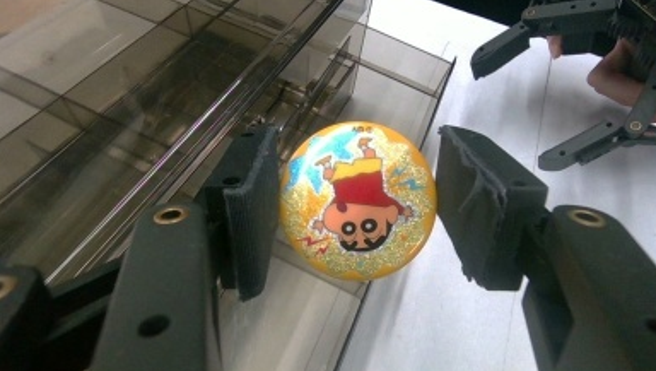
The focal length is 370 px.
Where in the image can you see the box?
[99,96]

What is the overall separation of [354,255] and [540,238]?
41mm

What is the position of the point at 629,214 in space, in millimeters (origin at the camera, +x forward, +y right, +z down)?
(255, 212, 20)

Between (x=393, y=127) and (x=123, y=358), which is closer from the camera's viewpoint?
(x=123, y=358)

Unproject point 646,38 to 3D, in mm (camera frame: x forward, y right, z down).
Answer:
(210, 183, -84)

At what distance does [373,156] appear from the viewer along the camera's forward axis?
0.092m

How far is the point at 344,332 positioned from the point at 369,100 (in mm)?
172

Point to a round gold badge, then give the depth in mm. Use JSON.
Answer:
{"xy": [359, 200], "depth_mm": 91}

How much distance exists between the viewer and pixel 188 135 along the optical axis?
115 millimetres

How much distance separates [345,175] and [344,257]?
20 mm

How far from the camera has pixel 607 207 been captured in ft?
0.839

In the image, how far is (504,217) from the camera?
0.236 ft

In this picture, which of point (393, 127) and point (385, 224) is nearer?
point (385, 224)

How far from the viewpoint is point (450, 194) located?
3.70 inches

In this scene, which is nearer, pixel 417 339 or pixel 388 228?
pixel 388 228

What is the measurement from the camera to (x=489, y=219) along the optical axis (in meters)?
0.075

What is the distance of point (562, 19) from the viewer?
0.741 ft

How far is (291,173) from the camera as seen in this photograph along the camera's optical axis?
9.4 centimetres

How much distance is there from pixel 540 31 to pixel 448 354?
207 mm
